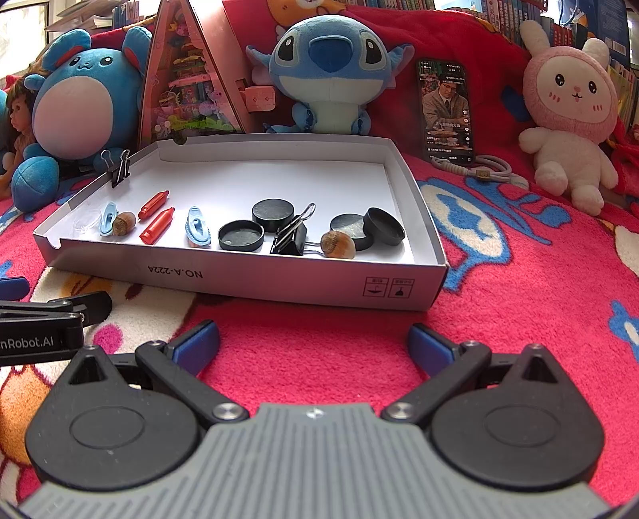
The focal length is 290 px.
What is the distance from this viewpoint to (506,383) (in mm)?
59

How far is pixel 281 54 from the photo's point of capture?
28.7 cm

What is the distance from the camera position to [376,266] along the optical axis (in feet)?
0.476

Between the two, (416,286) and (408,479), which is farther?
(416,286)

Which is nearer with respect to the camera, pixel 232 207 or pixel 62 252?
pixel 62 252

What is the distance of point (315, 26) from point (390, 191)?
20.6cm

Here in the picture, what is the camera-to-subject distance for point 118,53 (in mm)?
288

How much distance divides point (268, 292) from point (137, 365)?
91 mm

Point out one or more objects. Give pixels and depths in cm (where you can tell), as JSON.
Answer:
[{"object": "pink rabbit", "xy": [569, 115]}, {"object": "shallow white cardboard box", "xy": [247, 280], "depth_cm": 15.7}, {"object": "phone", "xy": [445, 111], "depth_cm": 35.5}, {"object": "cable", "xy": [479, 171]}]

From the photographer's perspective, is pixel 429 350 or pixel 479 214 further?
pixel 479 214

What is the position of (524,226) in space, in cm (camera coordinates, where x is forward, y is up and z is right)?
(23.7, 2.7, 20.4)

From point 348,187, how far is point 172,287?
18.5cm

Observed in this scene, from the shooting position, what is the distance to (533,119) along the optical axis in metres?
0.328

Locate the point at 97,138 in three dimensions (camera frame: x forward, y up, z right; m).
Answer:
(0.309, 0.161, -0.304)

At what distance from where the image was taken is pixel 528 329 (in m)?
0.146

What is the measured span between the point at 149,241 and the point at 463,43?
18.56 inches

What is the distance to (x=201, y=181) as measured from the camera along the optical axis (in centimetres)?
29.2

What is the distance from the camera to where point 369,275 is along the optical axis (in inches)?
5.85
